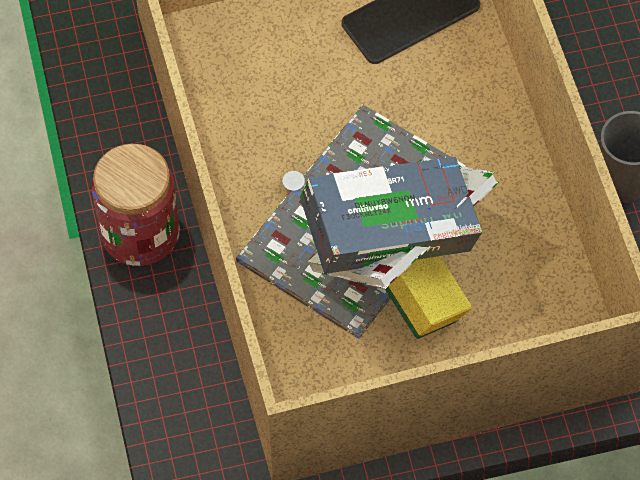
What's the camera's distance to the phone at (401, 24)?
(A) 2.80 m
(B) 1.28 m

(A) 2.80 m

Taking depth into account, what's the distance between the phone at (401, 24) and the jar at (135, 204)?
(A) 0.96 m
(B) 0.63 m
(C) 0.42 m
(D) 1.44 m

(C) 0.42 m

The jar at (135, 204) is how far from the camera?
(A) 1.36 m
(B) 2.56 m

(B) 2.56 m

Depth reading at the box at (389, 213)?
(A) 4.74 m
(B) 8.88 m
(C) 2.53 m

(C) 2.53 m

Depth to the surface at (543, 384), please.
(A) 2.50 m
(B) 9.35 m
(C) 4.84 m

(A) 2.50 m

